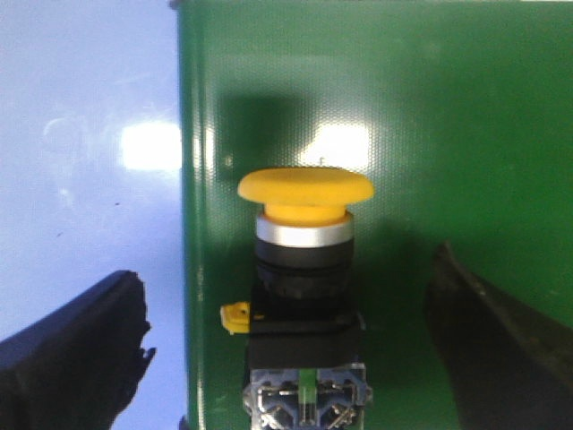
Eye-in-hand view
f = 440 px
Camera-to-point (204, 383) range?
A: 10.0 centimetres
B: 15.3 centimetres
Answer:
B
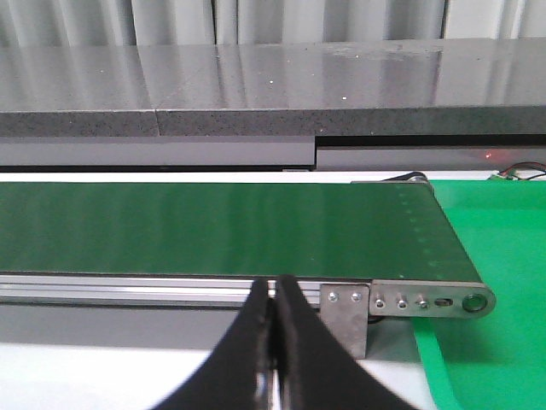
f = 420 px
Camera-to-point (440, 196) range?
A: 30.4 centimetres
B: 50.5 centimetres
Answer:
B
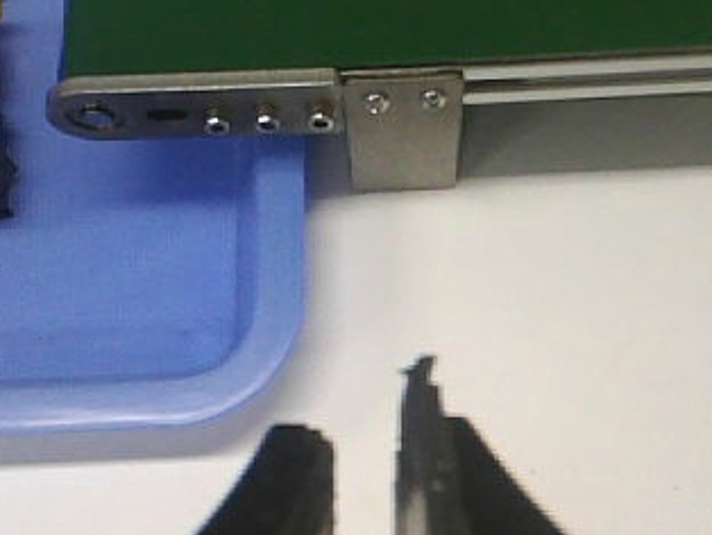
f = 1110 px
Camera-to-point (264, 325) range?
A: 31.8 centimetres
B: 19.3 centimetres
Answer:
A
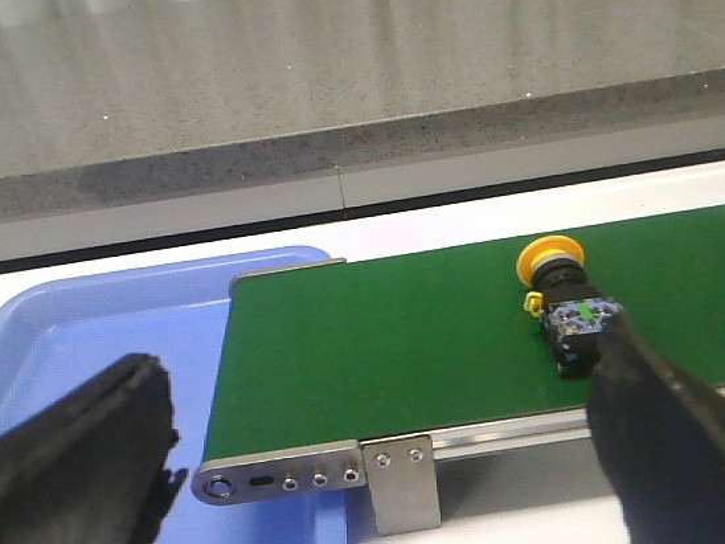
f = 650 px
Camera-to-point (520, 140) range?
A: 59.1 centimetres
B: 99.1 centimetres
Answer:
A
